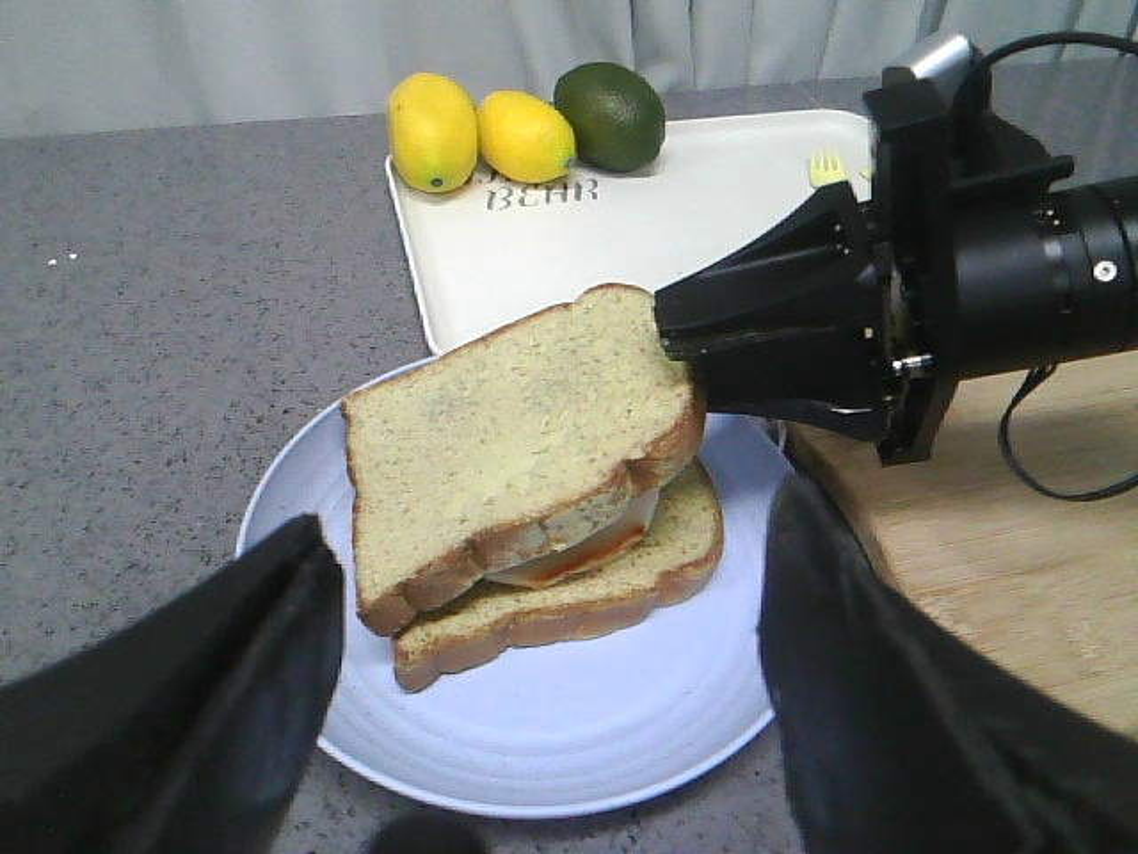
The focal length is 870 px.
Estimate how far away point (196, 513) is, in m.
0.38
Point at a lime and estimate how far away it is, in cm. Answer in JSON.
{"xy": [614, 111], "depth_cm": 58.6}
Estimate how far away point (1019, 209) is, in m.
0.27
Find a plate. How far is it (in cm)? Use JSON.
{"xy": [578, 728], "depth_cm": 30.5}
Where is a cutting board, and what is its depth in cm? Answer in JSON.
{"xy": [1025, 573], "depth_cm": 34.5}
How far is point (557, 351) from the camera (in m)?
0.34
